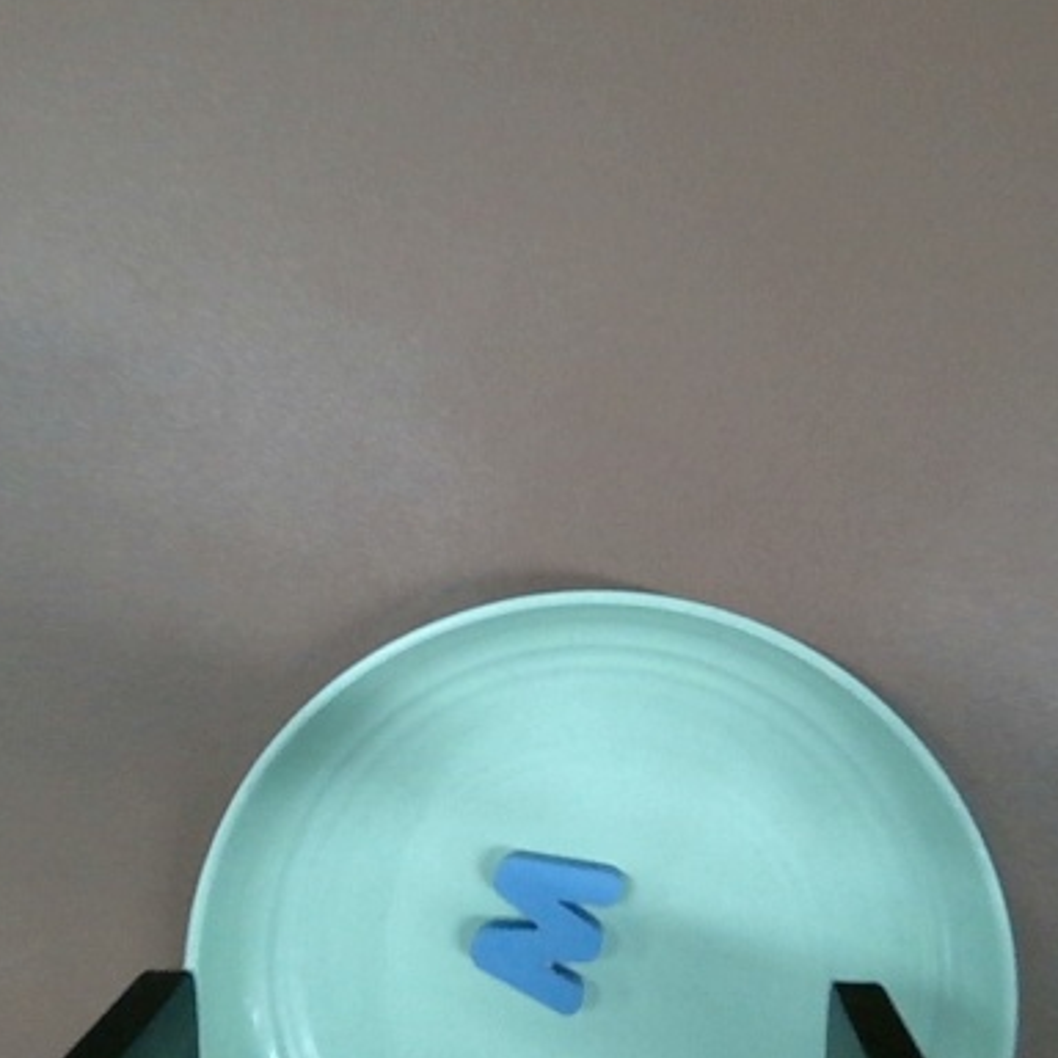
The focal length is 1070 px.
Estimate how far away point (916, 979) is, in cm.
26.7
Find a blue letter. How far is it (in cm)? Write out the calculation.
Position in the image: (546, 927)
Endpoints: (518, 991), (568, 857)
Apparent size = sqrt((568 - 518)**2 + (991 - 857)**2) = 143 px
Actual size ~ 3.7 cm
Distance = focal length * actual size / apparent size = 1070 * 3.7 / 143 = 27.7 cm
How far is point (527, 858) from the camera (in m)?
0.272
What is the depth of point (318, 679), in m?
0.281
